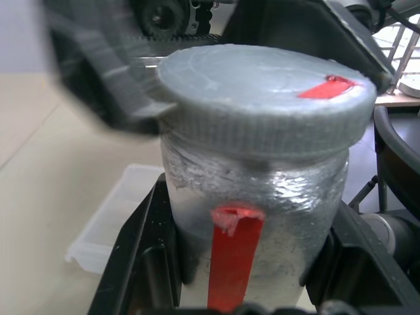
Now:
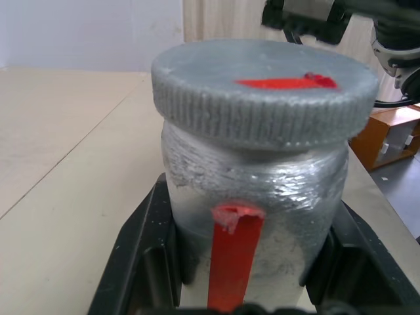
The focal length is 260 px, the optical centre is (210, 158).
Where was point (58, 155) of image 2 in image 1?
out of view
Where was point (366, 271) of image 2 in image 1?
on the gripper
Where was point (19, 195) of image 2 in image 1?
out of view
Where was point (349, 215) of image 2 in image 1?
on the gripper
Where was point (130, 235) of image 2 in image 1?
on the gripper
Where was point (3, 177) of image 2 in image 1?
out of view
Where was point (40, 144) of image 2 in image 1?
out of view
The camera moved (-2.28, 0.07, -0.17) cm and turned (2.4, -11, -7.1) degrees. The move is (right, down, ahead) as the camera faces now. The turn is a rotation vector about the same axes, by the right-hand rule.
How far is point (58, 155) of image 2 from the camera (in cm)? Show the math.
Same point in image 1: out of view, so can't triangulate
Estimated depth ≈ 30.3 cm
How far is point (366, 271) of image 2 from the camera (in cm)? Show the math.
Same point in image 1: it moves with the camera, so can't triangulate
Estimated depth ≈ 5.8 cm
